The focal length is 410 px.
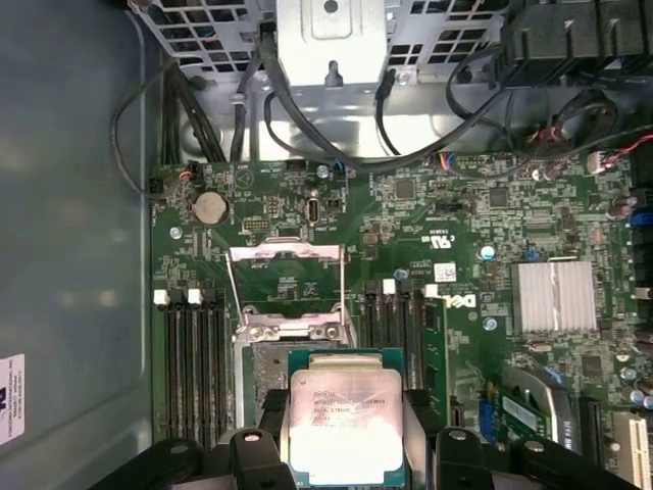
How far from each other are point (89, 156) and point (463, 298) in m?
0.222

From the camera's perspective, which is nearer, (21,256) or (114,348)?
(21,256)

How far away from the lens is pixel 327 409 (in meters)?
0.152

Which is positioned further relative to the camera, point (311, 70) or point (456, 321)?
point (456, 321)

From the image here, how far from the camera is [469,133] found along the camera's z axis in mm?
268

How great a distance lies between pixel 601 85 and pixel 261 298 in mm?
210

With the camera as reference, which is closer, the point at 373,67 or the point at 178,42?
the point at 373,67

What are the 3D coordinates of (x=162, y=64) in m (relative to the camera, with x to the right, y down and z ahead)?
(-0.101, -0.115, 0.250)

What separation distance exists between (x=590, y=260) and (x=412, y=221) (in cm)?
11.3

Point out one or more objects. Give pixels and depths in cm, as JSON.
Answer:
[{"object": "cpu cover", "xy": [283, 277], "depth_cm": 25.4}, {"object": "finned heatsink", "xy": [555, 296], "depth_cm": 23.8}]

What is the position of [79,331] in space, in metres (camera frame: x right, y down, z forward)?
(-0.113, 0.038, 0.186)

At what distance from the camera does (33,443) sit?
156 millimetres

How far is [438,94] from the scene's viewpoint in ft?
0.896

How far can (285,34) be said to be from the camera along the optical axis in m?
0.178

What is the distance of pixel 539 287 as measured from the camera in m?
0.239

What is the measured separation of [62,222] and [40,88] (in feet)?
0.180

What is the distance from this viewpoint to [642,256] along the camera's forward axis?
24.3 cm

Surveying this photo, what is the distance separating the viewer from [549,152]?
0.818 feet
